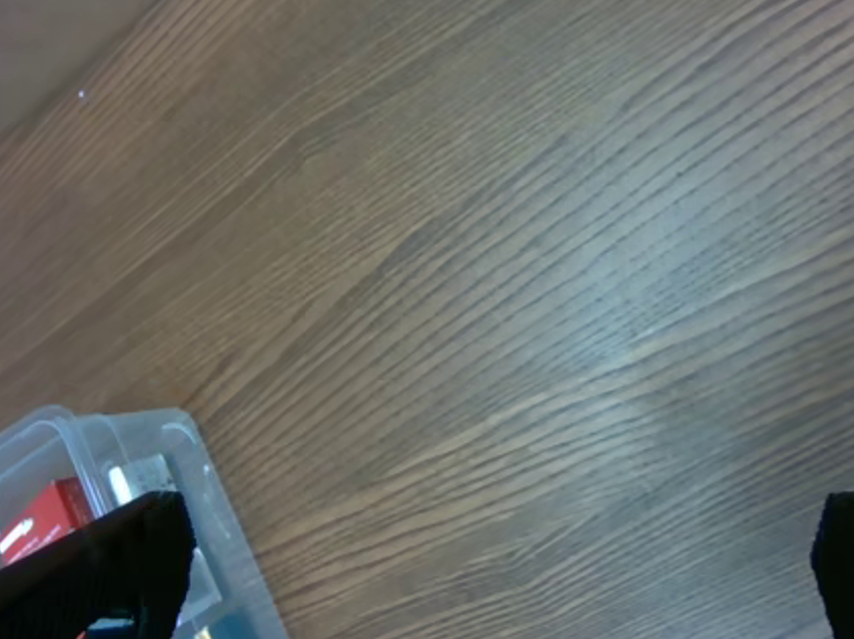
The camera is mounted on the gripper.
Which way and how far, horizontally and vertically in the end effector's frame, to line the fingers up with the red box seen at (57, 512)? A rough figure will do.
The in-plane displacement from the gripper axis to the red box seen at (57, 512) amounts to 26 cm to the left and 21 cm down.
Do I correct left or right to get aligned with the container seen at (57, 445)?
My answer: left.
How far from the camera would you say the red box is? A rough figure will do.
Depth: 39 cm.
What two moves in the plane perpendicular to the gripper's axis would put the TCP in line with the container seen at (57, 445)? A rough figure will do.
Go 26 cm to the left and 18 cm down.
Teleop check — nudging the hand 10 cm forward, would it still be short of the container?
Yes
